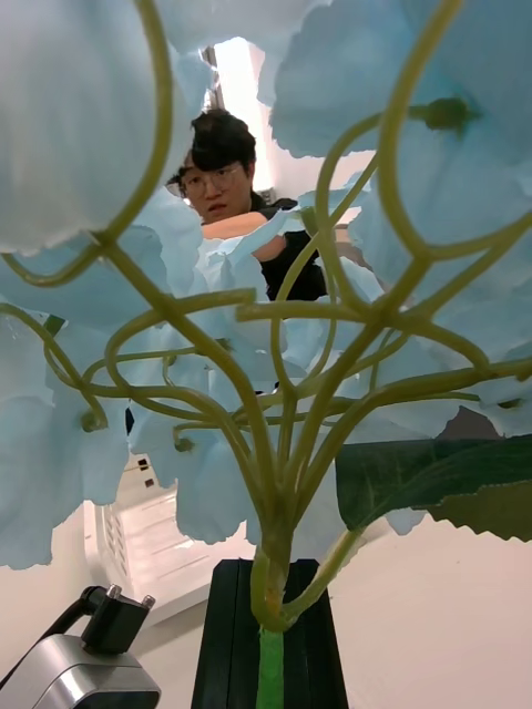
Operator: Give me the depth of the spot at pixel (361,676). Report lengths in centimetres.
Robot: 43
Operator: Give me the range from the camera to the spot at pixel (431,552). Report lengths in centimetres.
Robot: 55
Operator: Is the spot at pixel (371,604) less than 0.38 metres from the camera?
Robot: no
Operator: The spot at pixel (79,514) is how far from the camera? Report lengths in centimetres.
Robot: 75
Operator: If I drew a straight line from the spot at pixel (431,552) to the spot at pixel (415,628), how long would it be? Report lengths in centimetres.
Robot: 11
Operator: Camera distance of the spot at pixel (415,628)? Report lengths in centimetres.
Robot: 46
